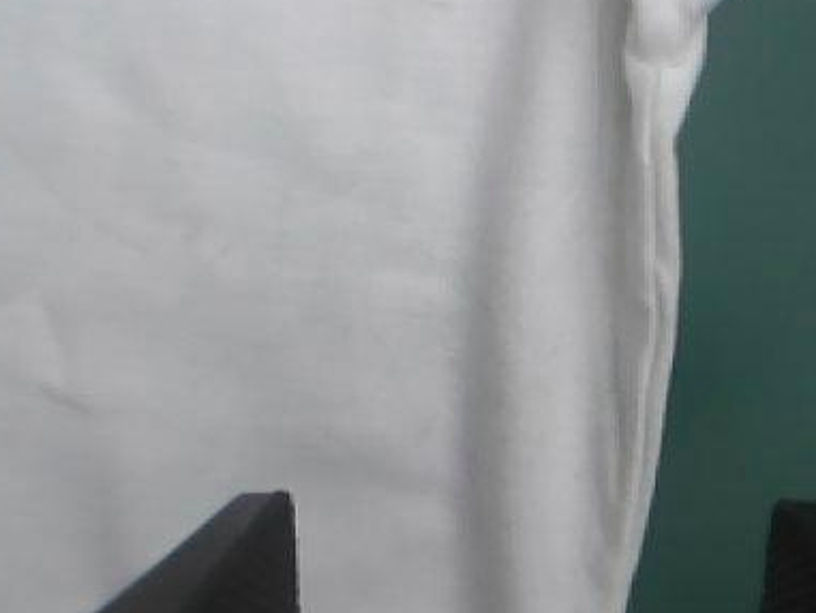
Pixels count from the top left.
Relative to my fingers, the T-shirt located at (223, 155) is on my left.
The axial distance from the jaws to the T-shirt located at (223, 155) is 7.8 centimetres.
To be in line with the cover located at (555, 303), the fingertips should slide 0.5 centimetres right.
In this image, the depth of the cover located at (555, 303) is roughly 18.8 centimetres.
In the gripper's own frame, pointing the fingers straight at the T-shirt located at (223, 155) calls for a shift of 5.3 centimetres left and 3.1 centimetres up.
